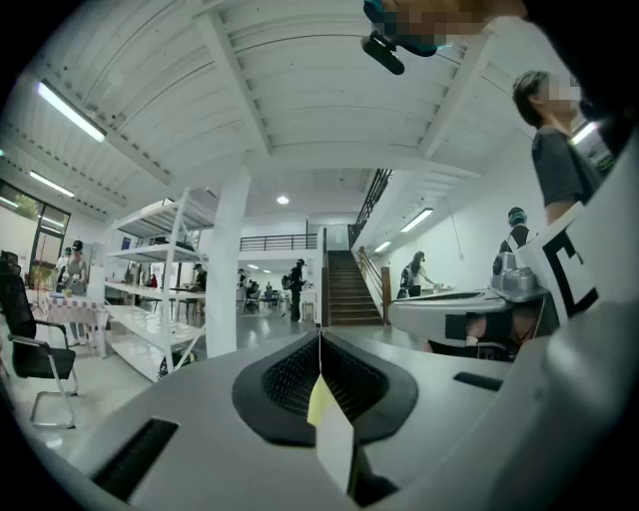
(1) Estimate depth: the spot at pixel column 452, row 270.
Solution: Approximately 252 centimetres.
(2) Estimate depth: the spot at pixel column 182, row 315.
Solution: Approximately 299 centimetres.
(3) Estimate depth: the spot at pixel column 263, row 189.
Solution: Approximately 584 centimetres.
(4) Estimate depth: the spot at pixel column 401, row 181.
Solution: Approximately 209 centimetres.
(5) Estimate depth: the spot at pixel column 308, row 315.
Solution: Approximately 368 centimetres.
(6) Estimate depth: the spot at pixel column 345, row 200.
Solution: Approximately 639 centimetres.
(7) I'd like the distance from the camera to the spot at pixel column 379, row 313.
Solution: Approximately 328 centimetres.
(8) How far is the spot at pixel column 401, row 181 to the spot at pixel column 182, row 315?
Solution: Approximately 567 centimetres.
